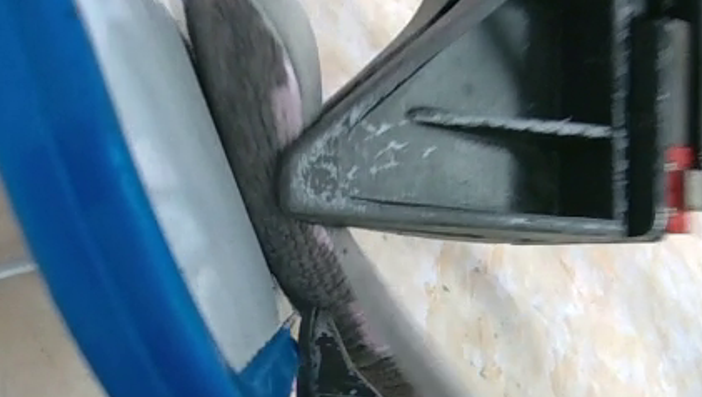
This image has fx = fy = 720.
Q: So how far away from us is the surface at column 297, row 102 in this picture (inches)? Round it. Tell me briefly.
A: The camera is separated from the surface at column 297, row 102 by 6 in.
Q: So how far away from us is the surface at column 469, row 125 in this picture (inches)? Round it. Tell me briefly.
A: The camera is separated from the surface at column 469, row 125 by 7 in.
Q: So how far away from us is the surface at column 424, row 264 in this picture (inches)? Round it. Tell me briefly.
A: The camera is separated from the surface at column 424, row 264 by 13 in.
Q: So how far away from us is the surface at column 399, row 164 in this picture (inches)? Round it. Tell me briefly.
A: The camera is separated from the surface at column 399, row 164 by 6 in.
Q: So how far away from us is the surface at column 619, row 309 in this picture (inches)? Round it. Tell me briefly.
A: The camera is separated from the surface at column 619, row 309 by 18 in.
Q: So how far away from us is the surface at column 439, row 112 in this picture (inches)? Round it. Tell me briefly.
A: The camera is separated from the surface at column 439, row 112 by 6 in.
